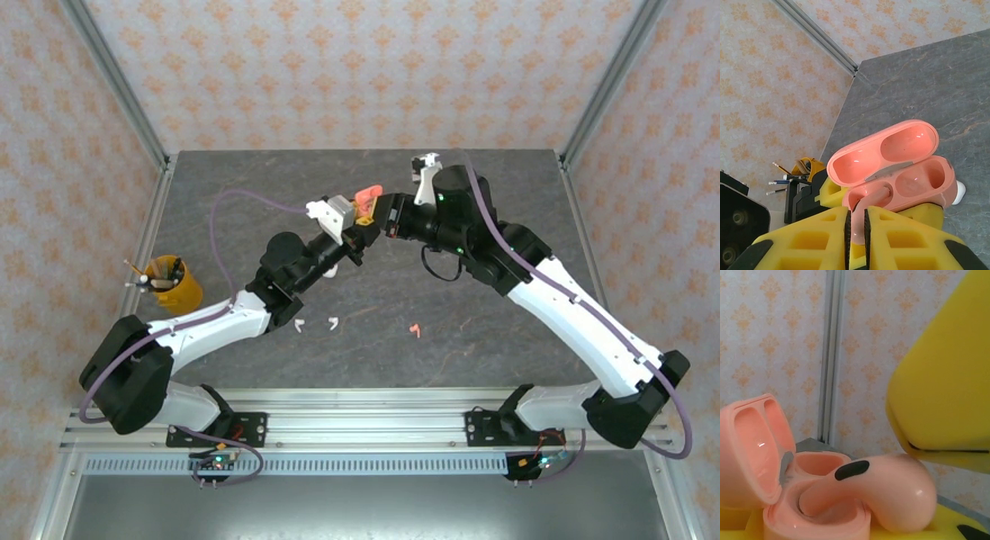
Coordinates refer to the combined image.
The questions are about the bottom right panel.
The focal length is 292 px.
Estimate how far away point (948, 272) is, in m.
0.60
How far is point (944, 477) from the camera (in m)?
0.67
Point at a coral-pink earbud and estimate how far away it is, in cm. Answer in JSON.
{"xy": [894, 489], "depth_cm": 5.6}
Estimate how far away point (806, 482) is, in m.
0.07
